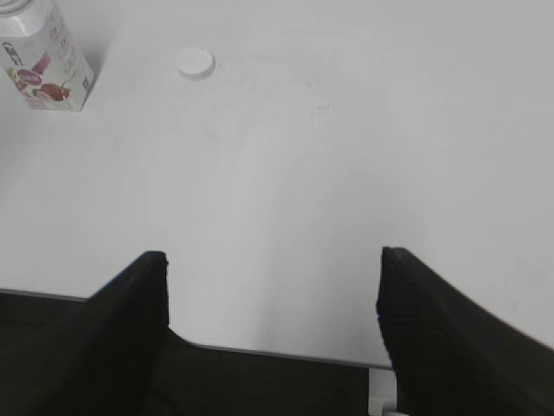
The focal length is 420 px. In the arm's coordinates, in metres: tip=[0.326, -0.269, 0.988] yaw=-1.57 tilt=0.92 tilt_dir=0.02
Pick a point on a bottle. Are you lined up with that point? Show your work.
Bottle: pixel (47, 67)
Where the gripper would land if lowered vertically: (278, 368)
Error right in the image ≈ -0.203 m
Error up in the image ≈ 0.247 m
Image right, in the arm's axes = (cos(yaw), sin(yaw)) = (cos(-1.57), sin(-1.57)) = (0.001, -1.000)
Image up, in the arm's axes = (-sin(yaw), cos(yaw)) = (1.000, 0.001)
Move = error right × image right + error up × image up = -0.203 × (0.001, -1.000) + 0.247 × (1.000, 0.001) = (0.247, 0.203) m
New position = tip + move = (0.326, -0.269) + (0.247, 0.203) = (0.573, -0.066) m
Length of the move = √(0.247² + 0.203²) = 0.320 m
Lined up (within 0.02 m)? 0.320 ≥ 0.02, so no
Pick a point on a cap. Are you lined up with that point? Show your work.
Cap: pixel (195, 60)
Where the gripper would land if lowered vertically: (278, 368)
Error right in the image ≈ -0.085 m
Error up in the image ≈ 0.306 m
Image right, in the arm's axes = (cos(yaw), sin(yaw)) = (cos(-1.57), sin(-1.57)) = (0.001, -1.000)
Image up, in the arm's axes = (-sin(yaw), cos(yaw)) = (1.000, 0.001)
Move = error right × image right + error up × image up = -0.085 × (0.001, -1.000) + 0.306 × (1.000, 0.001) = (0.306, 0.085) m
New position = tip + move = (0.326, -0.269) + (0.306, 0.085) = (0.632, -0.184) m
Length of the move = √(0.306² + 0.085²) = 0.318 m
Lined up (within 0.02 m)? 0.318 ≥ 0.02, so no
